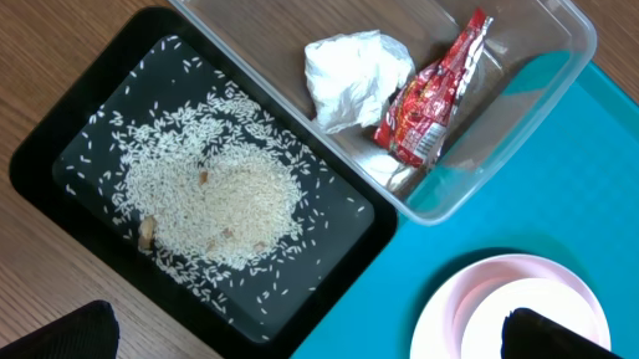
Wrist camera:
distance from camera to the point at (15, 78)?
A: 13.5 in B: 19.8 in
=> A: 13.5 in
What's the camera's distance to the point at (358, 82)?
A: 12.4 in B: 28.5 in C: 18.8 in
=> A: 12.4 in
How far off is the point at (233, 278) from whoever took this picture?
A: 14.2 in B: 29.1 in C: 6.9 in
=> A: 14.2 in
